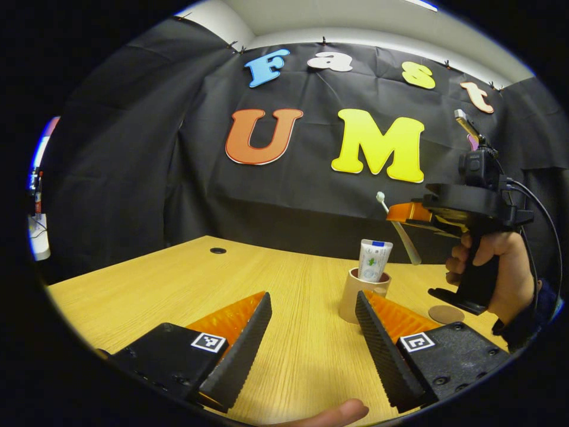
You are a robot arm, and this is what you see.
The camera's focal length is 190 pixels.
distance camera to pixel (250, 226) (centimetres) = 65.9
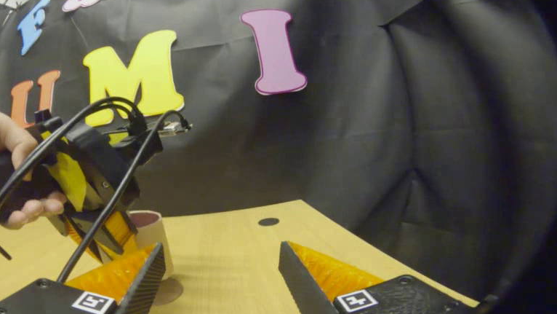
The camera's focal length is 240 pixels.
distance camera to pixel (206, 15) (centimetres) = 60.1
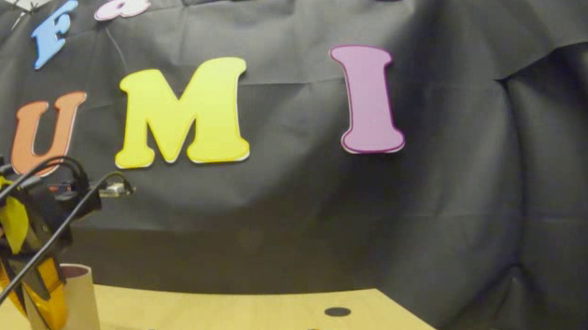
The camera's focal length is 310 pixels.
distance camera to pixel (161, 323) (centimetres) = 43.4
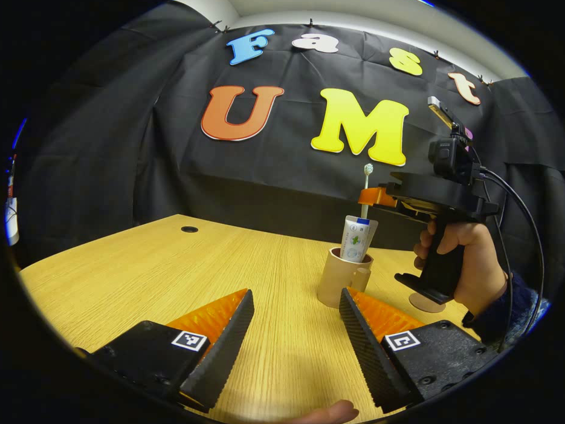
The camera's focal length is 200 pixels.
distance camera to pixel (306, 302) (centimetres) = 26.2
